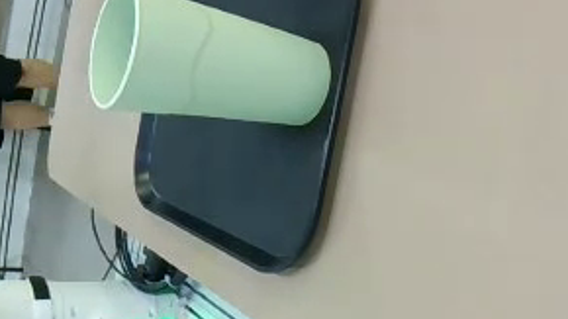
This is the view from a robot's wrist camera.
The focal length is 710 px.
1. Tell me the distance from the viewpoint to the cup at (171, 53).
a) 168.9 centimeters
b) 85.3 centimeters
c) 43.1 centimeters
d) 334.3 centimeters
c
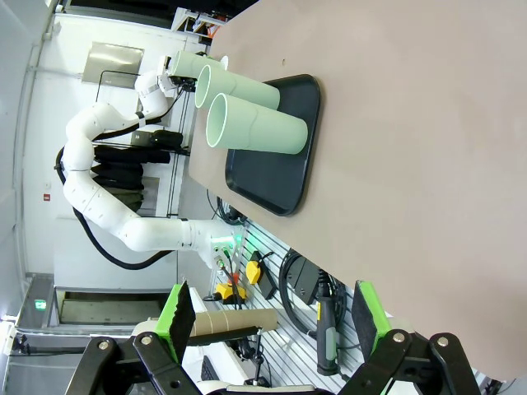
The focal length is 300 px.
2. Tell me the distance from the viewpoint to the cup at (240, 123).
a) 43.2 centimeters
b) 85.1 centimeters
a
